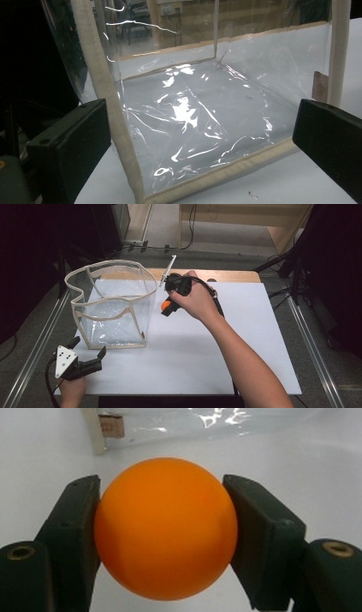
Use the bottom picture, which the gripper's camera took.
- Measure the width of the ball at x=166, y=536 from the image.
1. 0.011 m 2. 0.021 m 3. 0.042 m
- 3
